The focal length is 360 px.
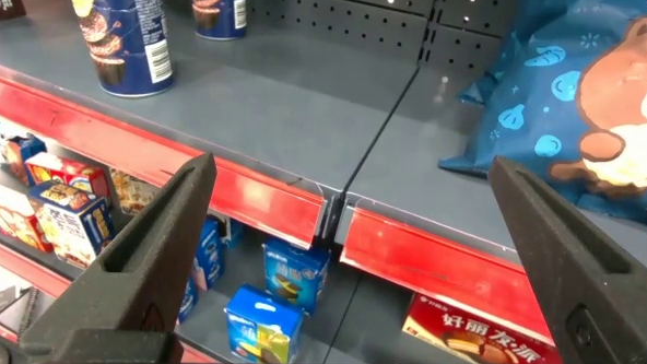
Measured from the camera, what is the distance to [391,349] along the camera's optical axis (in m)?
0.598

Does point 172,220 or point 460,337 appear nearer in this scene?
point 172,220

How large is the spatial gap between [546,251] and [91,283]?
10.5 cm

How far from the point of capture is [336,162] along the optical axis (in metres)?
0.282

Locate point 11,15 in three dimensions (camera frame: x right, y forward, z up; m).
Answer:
(-0.375, 0.429, 0.201)

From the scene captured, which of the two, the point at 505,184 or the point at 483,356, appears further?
the point at 483,356

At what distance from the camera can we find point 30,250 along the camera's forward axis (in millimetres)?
682

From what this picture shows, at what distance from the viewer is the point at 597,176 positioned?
243mm

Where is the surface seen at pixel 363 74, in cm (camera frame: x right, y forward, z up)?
(4.8, 41.9, 12.8)

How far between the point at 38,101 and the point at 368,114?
305 mm

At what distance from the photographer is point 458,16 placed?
1.374ft

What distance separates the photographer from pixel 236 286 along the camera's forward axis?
64.9cm

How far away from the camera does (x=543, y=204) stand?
9.5 cm

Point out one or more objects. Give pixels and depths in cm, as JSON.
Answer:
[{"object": "red shelf edge strip", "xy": [255, 188], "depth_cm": 27.2}]

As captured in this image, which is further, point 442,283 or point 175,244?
point 442,283

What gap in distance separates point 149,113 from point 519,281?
313 millimetres

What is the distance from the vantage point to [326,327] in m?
0.618

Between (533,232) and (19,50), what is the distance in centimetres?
47.8
